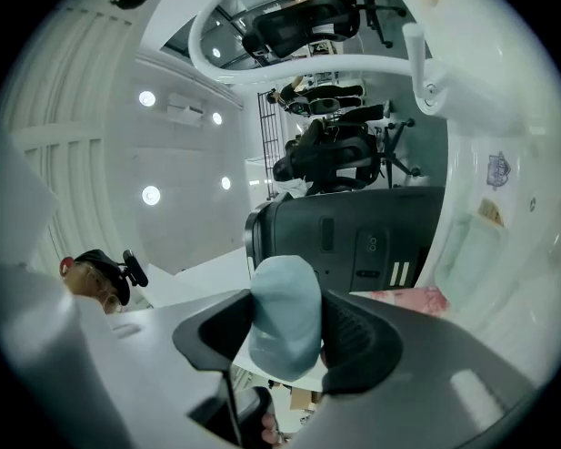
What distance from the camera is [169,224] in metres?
3.375

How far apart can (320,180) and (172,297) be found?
4.396ft

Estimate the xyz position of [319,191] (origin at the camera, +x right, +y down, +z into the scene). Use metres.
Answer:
(0.345, -0.290, 1.165)

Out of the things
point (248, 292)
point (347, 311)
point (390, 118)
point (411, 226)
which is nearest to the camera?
point (347, 311)

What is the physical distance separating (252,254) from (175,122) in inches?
209.29

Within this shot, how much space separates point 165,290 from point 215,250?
4.582m

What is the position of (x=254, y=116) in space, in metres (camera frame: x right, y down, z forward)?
(-1.196, -4.787, 5.083)

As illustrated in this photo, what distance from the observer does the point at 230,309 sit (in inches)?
2.73

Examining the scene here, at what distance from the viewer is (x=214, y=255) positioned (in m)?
4.884

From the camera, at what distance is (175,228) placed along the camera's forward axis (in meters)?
3.518

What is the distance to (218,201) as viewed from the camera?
498.4 centimetres

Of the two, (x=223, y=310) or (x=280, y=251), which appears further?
(x=280, y=251)

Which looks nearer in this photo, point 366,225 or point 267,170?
point 366,225

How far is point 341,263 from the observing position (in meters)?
0.467

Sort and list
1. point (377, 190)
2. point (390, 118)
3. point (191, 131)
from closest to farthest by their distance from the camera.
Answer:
point (377, 190), point (390, 118), point (191, 131)

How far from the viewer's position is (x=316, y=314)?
0.265 feet

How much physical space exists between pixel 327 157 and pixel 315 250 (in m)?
0.775

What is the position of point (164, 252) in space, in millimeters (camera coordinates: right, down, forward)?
(-3306, 811, 3208)

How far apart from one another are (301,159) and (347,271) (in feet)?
2.816

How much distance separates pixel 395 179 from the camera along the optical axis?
100.1cm

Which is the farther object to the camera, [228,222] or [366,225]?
[228,222]

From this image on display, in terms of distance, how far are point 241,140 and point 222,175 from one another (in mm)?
2137

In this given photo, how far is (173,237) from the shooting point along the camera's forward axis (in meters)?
3.474
